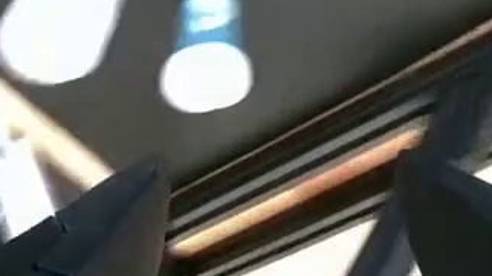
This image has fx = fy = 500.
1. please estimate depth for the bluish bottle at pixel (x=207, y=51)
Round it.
18 cm from the camera.
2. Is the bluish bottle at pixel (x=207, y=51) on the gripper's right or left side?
I'm going with left.
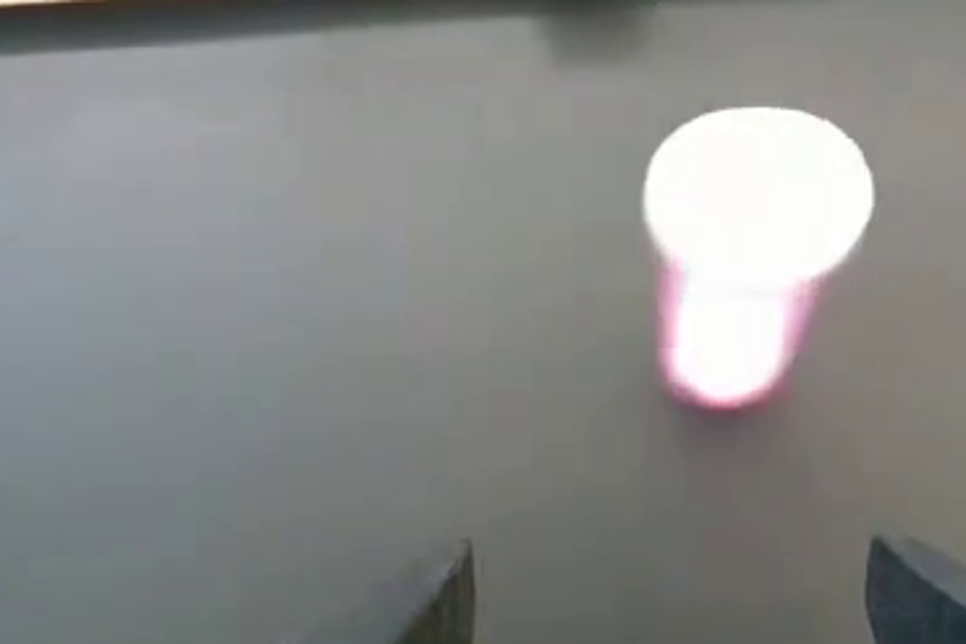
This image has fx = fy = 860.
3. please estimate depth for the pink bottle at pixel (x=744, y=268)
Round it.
12 cm from the camera.
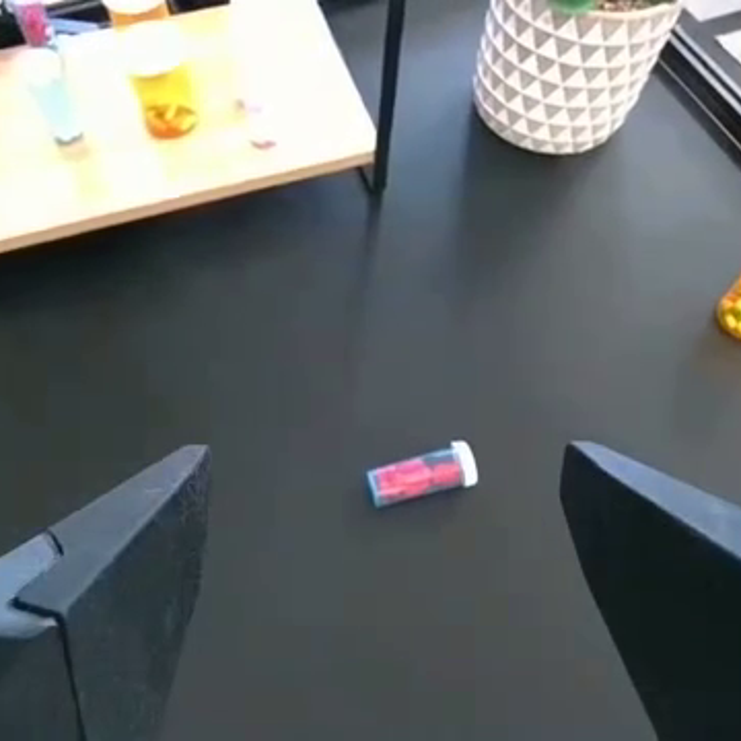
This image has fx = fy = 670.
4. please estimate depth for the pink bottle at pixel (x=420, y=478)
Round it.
40 cm from the camera.
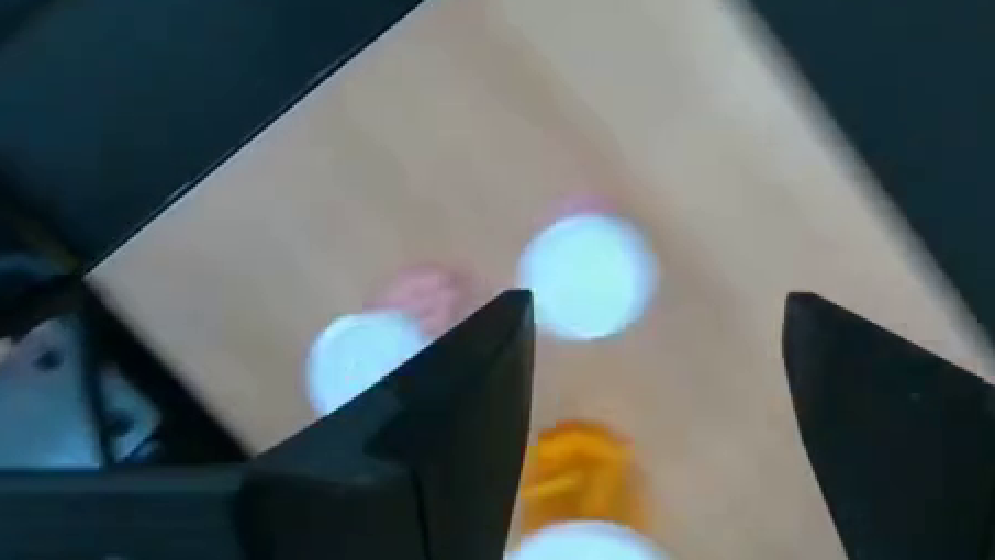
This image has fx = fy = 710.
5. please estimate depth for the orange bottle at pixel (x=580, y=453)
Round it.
21 cm from the camera.
